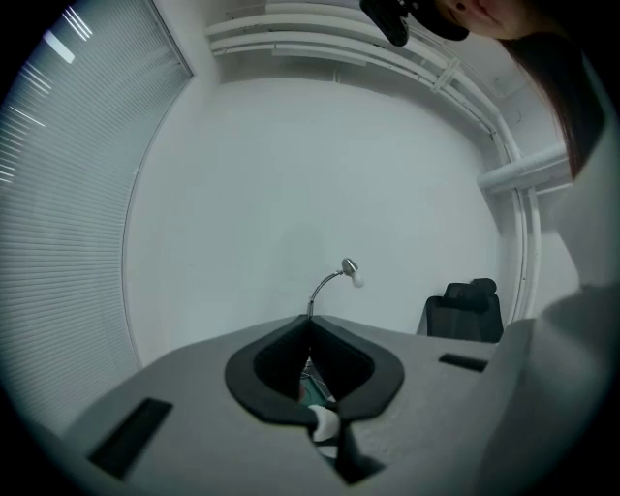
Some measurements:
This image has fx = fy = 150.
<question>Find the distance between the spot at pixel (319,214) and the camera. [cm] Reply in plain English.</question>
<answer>The spot at pixel (319,214) appears at a camera distance of 87.1cm.</answer>
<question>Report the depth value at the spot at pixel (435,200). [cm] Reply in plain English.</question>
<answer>The scene depth at the spot at pixel (435,200) is 92.9cm.</answer>
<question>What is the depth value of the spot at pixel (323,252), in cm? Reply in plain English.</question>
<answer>From the look of it, the spot at pixel (323,252) is 86.4cm from the camera.</answer>
